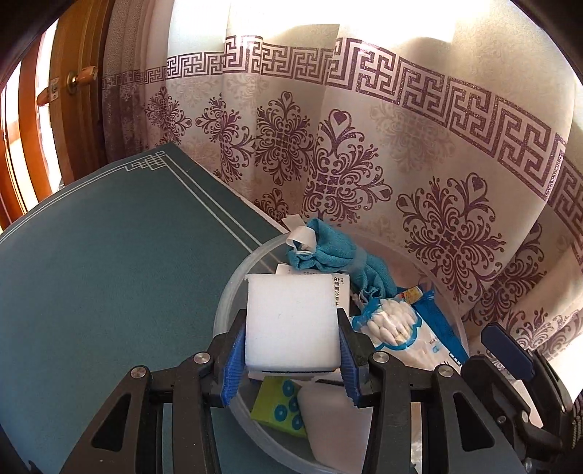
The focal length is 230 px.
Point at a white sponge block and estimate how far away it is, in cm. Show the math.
Location: (292, 319)
Endpoints: (246, 323), (337, 323)
Size in the image = 337 - 246 = 91 px
Actual size ≈ 4.2 cm
Distance from the camera = focal length * actual size / size in the image = 230 * 4.2 / 91 = 10.6 cm
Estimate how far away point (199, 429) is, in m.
0.045
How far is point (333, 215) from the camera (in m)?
0.239
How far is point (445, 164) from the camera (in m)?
0.149
